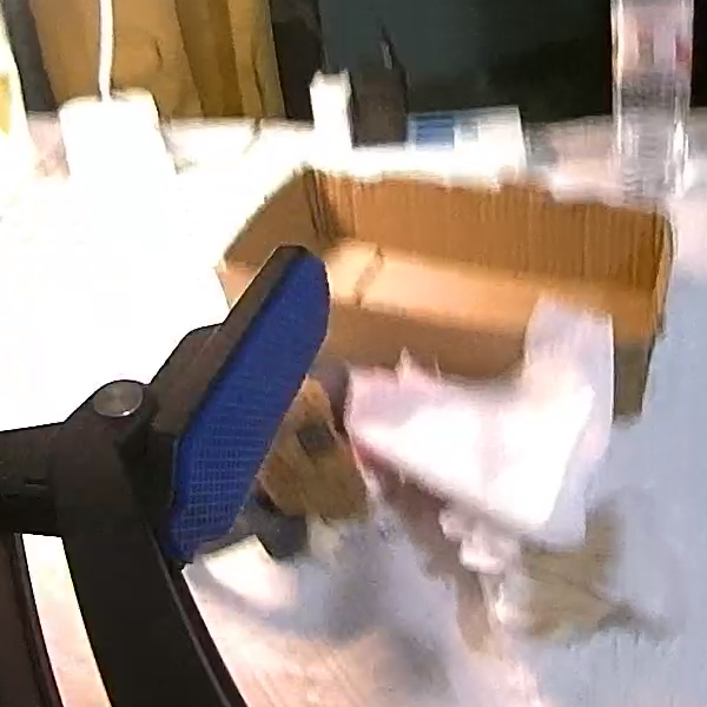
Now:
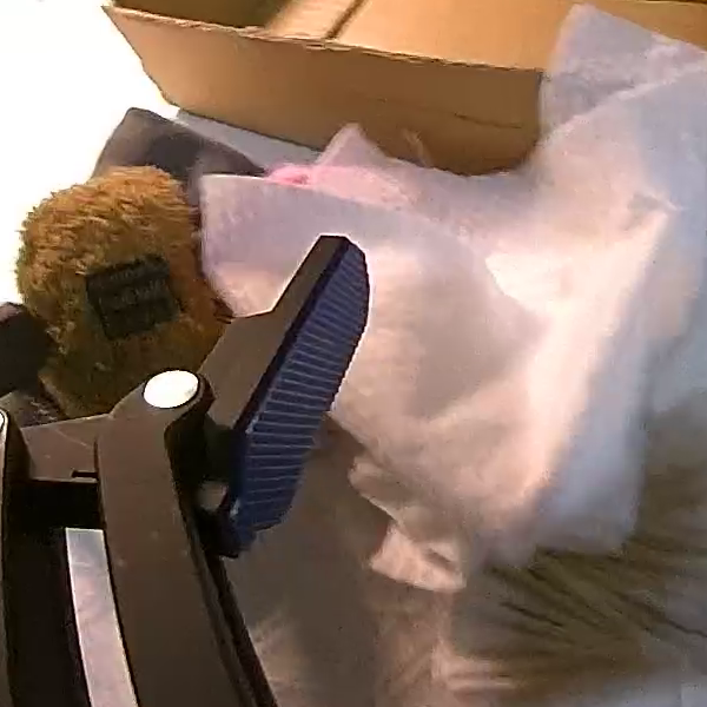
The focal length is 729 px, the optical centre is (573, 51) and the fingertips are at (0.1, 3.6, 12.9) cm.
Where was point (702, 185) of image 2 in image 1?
[609, 382]
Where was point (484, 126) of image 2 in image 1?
[487, 356]
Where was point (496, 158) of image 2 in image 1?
[488, 370]
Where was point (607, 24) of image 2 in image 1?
[561, 307]
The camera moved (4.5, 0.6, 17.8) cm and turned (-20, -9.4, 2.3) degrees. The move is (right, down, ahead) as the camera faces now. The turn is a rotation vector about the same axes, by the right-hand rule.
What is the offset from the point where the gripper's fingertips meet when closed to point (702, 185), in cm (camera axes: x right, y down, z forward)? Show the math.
Match in image 1: (609, 382)
Lens distortion: too large to triangulate
Depth by eye ~ 15.9 cm
Right of the camera = (x - centre x) * depth / focal length = (702 - 573) * 15.9 / 729 = 2.8 cm
Down from the camera = (y - centre y) * depth / focal length = (185 - 51) * 15.9 / 729 = 2.9 cm
From the fingertips = (right, down, depth) - fingertips = (2.8, 2.9, 15.9) - (0.1, 3.6, 12.9) = (2.7, -0.7, 3.0) cm
Between the fingers? no
